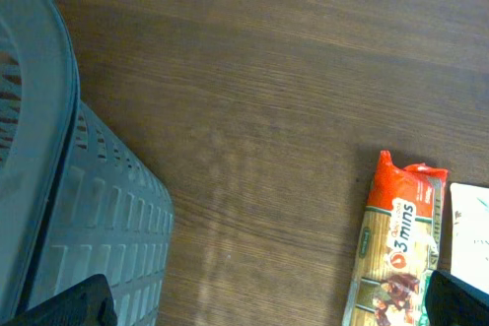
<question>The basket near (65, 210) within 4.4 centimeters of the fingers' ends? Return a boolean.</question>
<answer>False</answer>
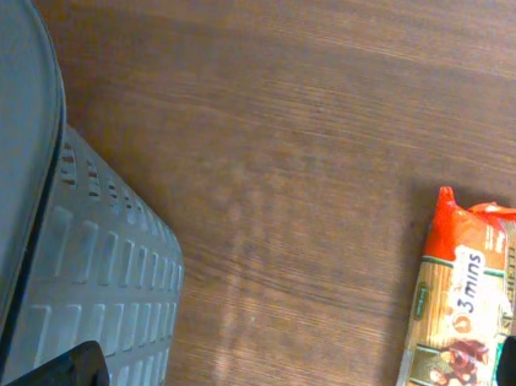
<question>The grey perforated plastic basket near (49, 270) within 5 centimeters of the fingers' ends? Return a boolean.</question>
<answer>False</answer>
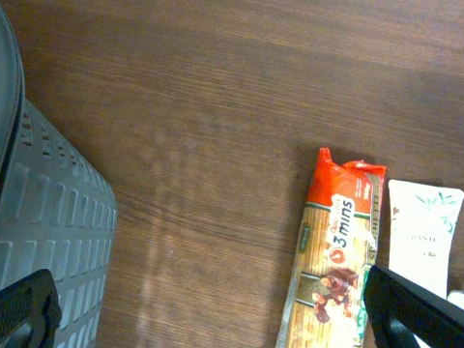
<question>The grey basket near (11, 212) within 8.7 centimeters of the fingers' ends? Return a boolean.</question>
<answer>False</answer>
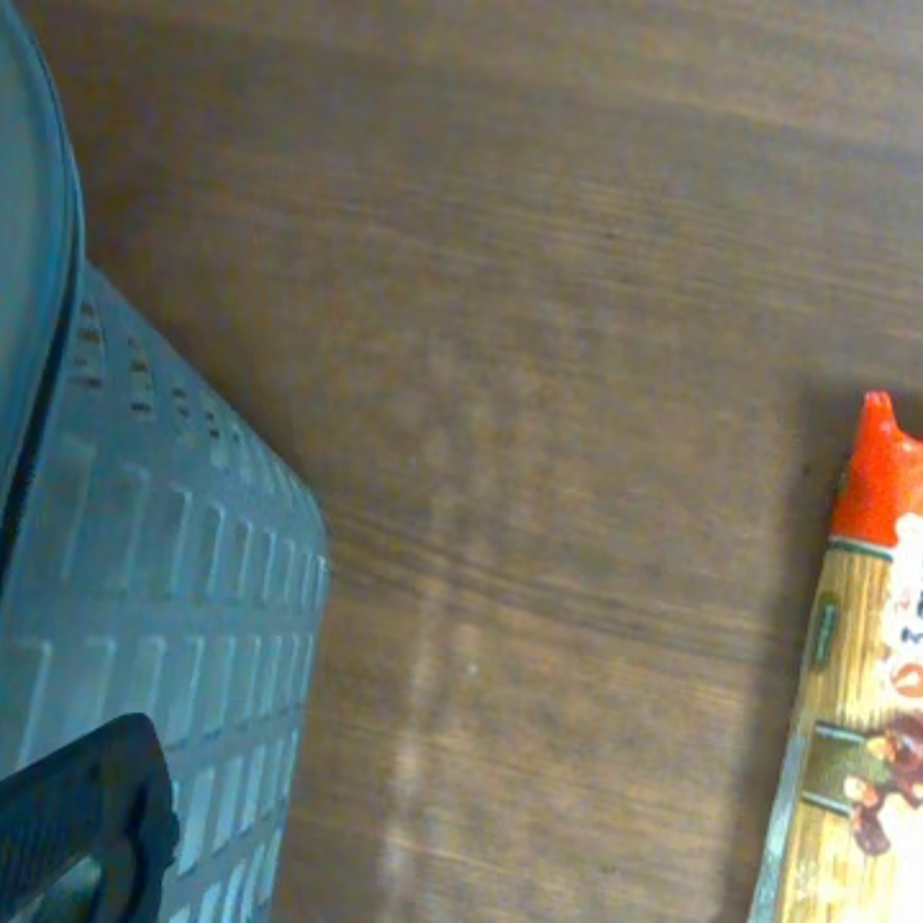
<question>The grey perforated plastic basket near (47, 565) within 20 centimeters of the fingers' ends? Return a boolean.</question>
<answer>True</answer>
